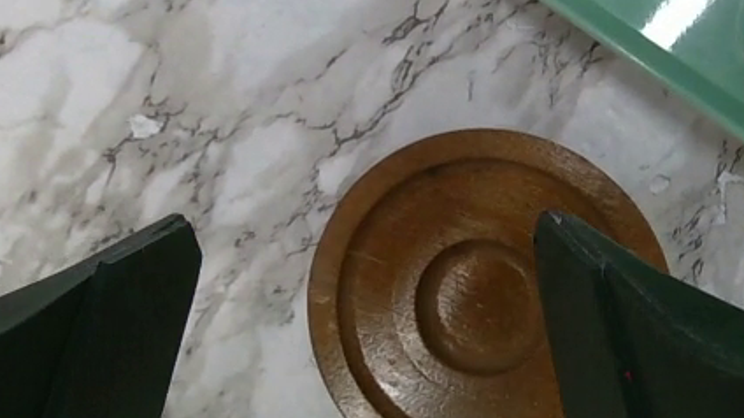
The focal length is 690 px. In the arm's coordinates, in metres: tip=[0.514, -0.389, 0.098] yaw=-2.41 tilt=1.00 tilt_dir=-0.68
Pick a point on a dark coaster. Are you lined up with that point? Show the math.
Dark coaster: pixel (432, 353)
Spot straight below the gripper: (422, 224)
Error right in the image ≈ 0.001 m
Error up in the image ≈ -0.040 m
Image right, in the arm's axes = (cos(yaw), sin(yaw)) = (cos(-2.41), sin(-2.41)) = (-0.744, -0.668)
Image up, in the arm's axes = (-sin(yaw), cos(yaw)) = (0.668, -0.744)
Move = error right × image right + error up × image up = 0.001 × (-0.744, -0.668) + (-0.040) × (0.668, -0.744) = (-0.027, 0.029) m
Goal = tip + move = (0.514, -0.389) + (-0.027, 0.029) = (0.487, -0.360) m
Length of the move = √((-0.027)² + 0.029²) = 0.040 m
Lined up (within 0.02 m)? 0.040 ≥ 0.02, so no
